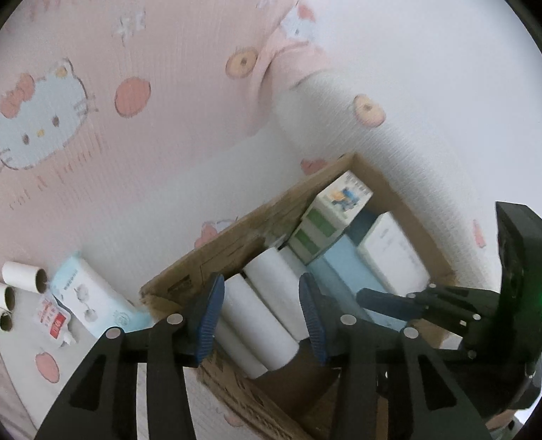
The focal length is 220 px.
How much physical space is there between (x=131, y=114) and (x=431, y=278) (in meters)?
0.54

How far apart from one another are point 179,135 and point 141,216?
157mm

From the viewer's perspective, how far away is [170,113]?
0.30m

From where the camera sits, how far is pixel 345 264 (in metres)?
0.23

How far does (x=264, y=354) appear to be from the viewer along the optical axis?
17.9cm

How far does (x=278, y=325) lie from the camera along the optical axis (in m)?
0.19

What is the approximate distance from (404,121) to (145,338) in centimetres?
38.4

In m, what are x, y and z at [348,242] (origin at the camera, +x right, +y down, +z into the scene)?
(0.094, 0.027, 0.251)

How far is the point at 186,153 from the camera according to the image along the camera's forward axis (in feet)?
1.18

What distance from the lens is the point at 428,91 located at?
9.55 inches

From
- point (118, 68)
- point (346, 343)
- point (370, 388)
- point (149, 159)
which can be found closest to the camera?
point (370, 388)

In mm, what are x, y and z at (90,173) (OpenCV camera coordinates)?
(-312, -83, 273)

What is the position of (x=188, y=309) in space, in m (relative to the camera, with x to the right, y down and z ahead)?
(-0.036, 0.039, 0.085)

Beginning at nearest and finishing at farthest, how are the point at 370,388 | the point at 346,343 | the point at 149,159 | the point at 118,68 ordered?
the point at 370,388 < the point at 346,343 < the point at 118,68 < the point at 149,159

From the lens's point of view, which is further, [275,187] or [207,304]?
[275,187]

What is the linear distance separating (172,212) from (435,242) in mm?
422

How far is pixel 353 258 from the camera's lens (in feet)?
0.79

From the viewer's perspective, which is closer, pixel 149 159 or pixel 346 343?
pixel 346 343

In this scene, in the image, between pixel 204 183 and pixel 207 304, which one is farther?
pixel 204 183

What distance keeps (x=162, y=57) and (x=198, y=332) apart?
36.8cm

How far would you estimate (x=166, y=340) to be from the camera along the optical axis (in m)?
0.06

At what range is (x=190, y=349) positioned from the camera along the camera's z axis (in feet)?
0.21

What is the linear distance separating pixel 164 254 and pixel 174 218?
6.8 centimetres
